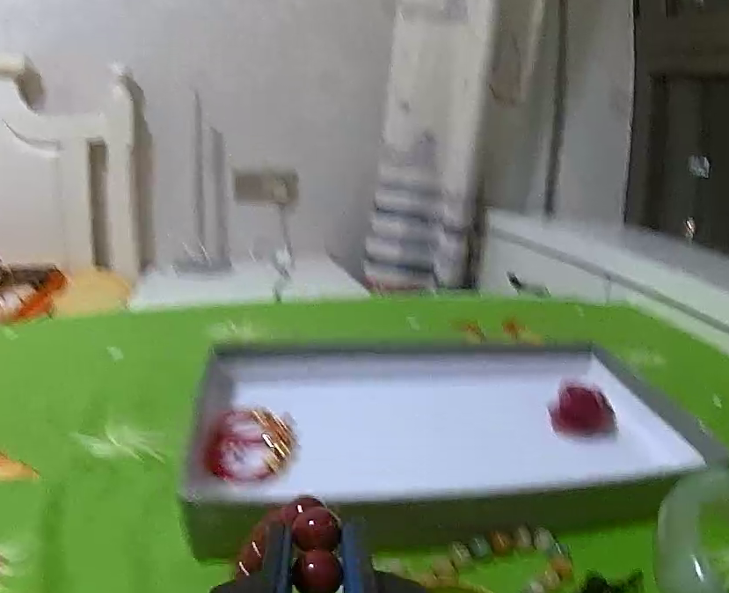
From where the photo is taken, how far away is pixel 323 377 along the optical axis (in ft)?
1.204

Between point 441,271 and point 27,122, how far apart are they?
1.120 m

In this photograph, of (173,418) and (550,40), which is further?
(550,40)

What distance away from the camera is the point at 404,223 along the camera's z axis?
1.253m

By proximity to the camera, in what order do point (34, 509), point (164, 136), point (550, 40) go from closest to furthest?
point (34, 509)
point (550, 40)
point (164, 136)

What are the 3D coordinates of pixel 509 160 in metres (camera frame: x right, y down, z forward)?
(0.297, -0.286, 1.071)

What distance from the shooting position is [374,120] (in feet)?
4.916

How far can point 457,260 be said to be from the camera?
1.101m

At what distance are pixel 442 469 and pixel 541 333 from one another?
281 mm

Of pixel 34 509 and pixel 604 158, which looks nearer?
pixel 34 509

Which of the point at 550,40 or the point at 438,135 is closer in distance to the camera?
the point at 550,40

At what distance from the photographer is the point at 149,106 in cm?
131.8

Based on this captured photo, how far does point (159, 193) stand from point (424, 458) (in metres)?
1.301

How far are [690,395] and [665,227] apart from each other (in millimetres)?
895

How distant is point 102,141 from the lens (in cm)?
127.1

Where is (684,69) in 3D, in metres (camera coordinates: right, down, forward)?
(0.699, -0.533, 0.971)

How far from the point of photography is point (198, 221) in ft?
4.700

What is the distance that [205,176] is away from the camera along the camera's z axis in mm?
1413

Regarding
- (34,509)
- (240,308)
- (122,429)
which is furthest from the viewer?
(240,308)

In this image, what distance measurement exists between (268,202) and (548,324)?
1079mm

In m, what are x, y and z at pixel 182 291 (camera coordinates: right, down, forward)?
(-0.409, -0.020, 1.186)

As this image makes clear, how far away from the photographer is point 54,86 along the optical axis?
1.225 metres

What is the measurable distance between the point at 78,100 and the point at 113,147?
18.4 centimetres
